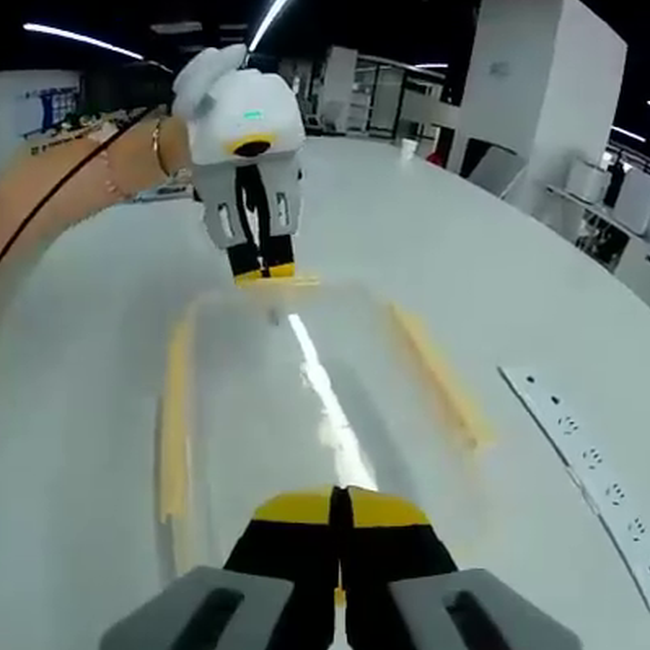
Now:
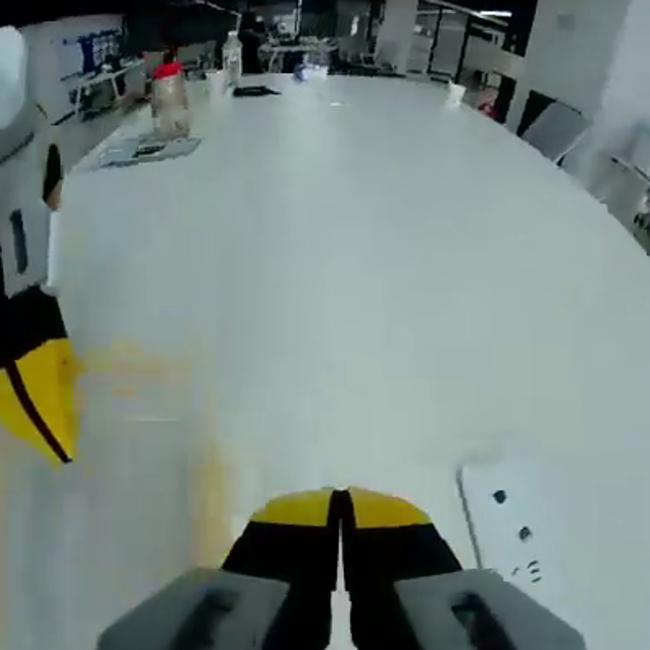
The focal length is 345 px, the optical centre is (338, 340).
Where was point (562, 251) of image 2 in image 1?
[524, 260]
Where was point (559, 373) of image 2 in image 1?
[544, 329]
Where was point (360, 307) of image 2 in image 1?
[406, 296]
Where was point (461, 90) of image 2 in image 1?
[413, 144]
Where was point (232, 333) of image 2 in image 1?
[325, 314]
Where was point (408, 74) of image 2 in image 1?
[348, 131]
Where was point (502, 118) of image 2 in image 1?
[444, 165]
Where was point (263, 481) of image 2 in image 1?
[389, 397]
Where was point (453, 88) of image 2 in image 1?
[406, 143]
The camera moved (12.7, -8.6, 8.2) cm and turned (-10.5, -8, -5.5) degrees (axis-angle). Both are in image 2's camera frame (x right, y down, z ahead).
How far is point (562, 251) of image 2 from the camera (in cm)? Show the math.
Same point in image 1: (524, 260)
Lens distortion: too large to triangulate
Estimated depth ≈ 41.5 cm
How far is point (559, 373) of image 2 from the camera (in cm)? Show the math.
Same point in image 1: (544, 329)
Lens distortion: too large to triangulate
Estimated depth ≈ 27.3 cm
